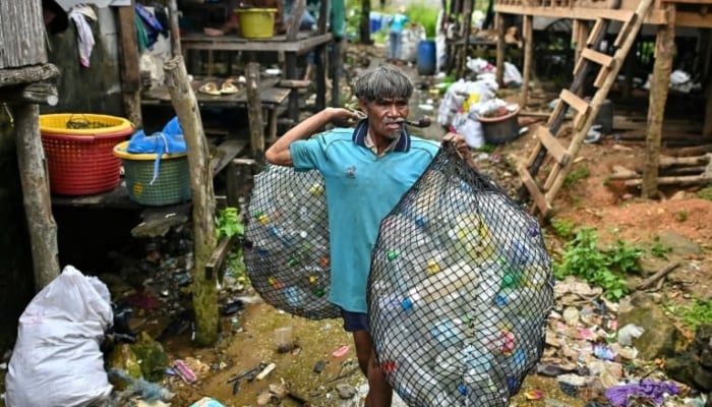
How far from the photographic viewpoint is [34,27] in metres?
3.82

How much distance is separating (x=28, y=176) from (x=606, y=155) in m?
6.48

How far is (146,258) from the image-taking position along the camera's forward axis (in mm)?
6129

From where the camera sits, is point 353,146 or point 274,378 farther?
point 274,378

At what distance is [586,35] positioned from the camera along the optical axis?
28.7ft

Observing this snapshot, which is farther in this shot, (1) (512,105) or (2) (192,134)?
(1) (512,105)

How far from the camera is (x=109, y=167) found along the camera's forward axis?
16.5ft

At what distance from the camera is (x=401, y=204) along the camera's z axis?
2.72m

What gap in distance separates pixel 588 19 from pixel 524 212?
6341 millimetres

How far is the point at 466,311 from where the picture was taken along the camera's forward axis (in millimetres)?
2721

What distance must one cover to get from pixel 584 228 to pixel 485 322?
3721 mm

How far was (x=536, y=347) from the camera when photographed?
2.79 meters

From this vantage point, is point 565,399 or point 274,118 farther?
point 274,118

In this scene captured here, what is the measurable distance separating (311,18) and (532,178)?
23.0 ft

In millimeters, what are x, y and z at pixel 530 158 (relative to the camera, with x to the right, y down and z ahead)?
(2024, -525, 7664)

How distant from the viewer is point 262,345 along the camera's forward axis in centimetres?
481

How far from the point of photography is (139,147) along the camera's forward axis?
180 inches

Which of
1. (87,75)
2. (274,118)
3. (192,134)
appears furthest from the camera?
(274,118)

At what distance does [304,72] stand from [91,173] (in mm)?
7718

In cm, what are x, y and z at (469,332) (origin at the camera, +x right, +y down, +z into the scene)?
(47, 53, 271)

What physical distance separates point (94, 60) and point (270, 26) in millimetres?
3667

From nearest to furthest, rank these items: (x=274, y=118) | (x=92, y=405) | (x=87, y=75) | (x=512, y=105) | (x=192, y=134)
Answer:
(x=92, y=405), (x=192, y=134), (x=87, y=75), (x=274, y=118), (x=512, y=105)

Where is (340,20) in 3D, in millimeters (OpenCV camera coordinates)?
(-305, -3531, 12773)
